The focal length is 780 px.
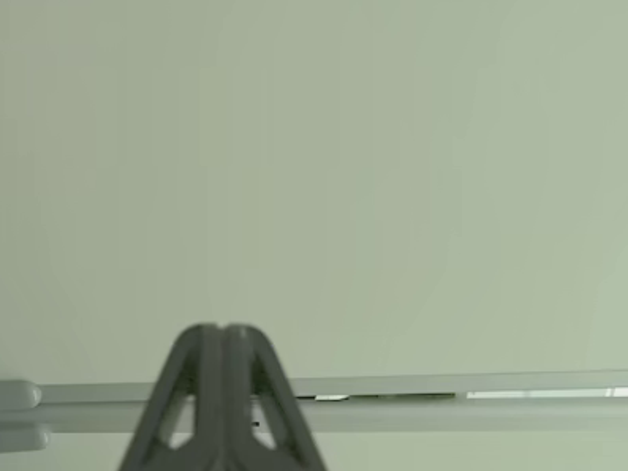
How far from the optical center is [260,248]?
2.631 ft

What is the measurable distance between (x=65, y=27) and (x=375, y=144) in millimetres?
302

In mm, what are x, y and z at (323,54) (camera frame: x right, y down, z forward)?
(7, -159, 712)

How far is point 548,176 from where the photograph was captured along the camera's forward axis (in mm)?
786

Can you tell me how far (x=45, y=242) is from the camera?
77.9 centimetres

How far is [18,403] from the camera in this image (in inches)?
33.92

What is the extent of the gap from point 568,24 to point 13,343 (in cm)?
64.0

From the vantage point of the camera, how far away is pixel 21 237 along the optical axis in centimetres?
77.5

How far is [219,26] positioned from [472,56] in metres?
0.223

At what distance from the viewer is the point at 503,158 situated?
77.4 cm

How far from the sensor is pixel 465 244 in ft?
2.681

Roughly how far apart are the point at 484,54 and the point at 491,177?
12.1 centimetres

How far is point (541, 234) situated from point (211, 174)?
335mm

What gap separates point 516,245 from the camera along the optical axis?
0.821 m

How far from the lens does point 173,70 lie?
706mm

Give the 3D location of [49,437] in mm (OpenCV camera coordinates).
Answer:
(-318, 245, 897)

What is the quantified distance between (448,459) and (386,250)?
0.308m

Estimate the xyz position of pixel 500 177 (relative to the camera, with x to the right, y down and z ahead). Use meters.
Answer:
(0.176, -0.053, 0.784)
